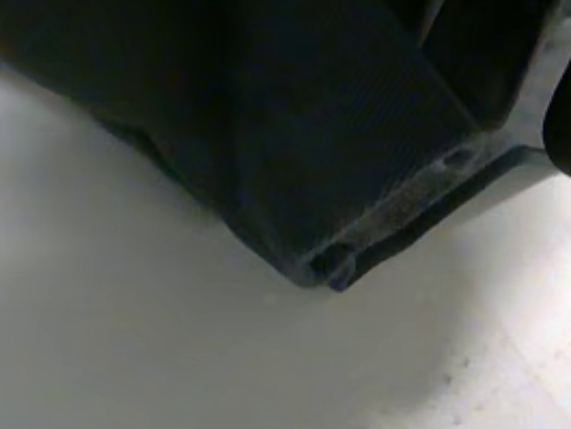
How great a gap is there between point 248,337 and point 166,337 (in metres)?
0.013

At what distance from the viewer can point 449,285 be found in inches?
6.38

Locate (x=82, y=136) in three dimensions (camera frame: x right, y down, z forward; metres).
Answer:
(-0.033, -0.013, 0.140)

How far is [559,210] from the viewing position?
0.645 feet

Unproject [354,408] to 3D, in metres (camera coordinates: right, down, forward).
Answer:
(0.011, 0.030, 0.134)

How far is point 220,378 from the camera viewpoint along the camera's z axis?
12.6 centimetres

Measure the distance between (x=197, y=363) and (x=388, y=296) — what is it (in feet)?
0.138

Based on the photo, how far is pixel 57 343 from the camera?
0.386ft

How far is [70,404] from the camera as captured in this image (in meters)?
0.114

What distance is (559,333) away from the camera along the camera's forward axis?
16.9cm

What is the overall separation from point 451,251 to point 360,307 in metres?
0.030

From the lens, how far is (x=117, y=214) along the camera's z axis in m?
0.133

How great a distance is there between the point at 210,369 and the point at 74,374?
2.0 cm

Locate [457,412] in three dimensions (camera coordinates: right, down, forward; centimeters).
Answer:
(2.9, 3.3, 14.3)

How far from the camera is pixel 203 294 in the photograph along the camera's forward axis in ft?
0.435

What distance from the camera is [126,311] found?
125 millimetres
